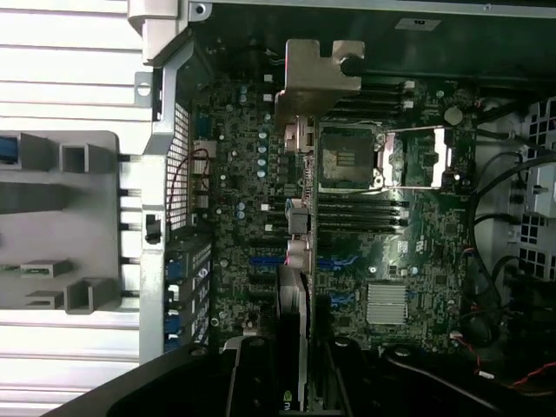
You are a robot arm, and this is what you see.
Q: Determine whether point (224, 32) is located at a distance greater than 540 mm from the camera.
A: no
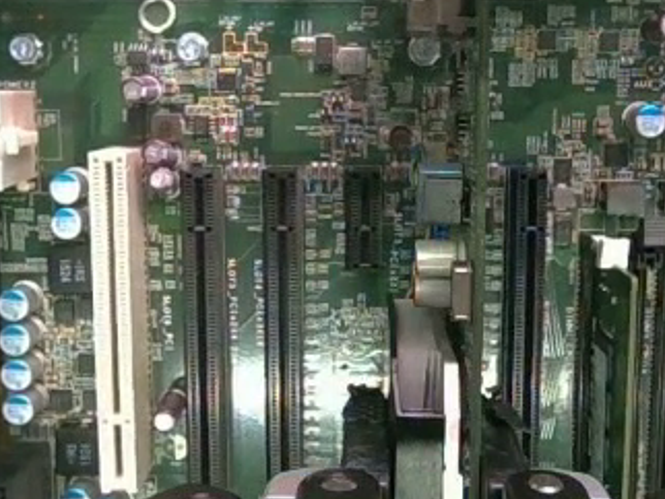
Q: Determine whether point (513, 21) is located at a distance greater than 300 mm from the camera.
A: no
